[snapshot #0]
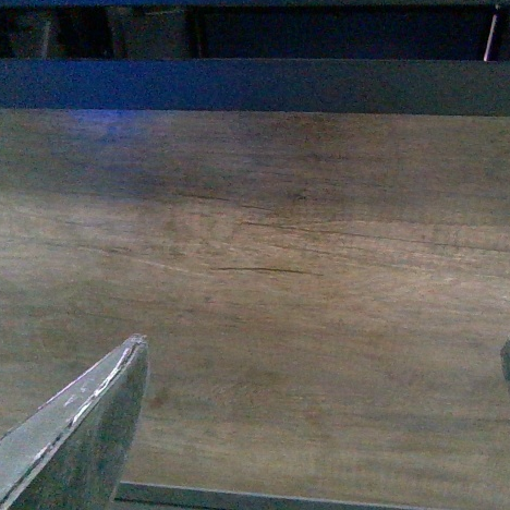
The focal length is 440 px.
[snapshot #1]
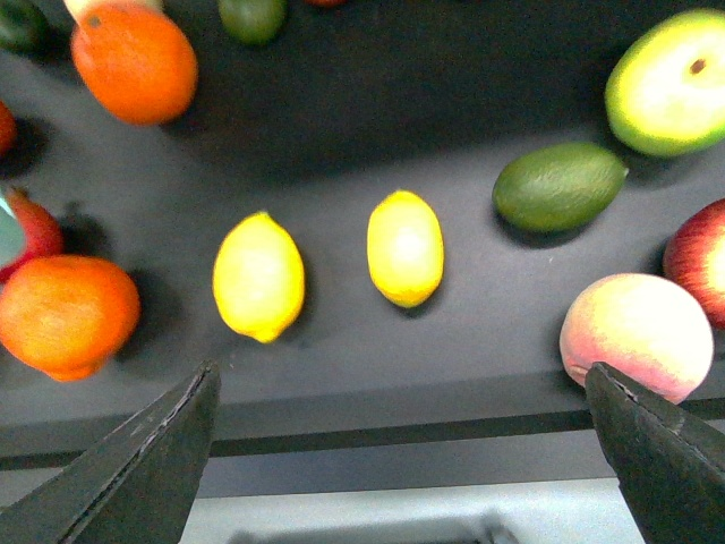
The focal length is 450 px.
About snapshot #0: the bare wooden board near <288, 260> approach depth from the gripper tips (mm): 207
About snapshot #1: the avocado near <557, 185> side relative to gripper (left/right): right
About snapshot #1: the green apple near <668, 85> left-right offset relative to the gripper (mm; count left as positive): -160
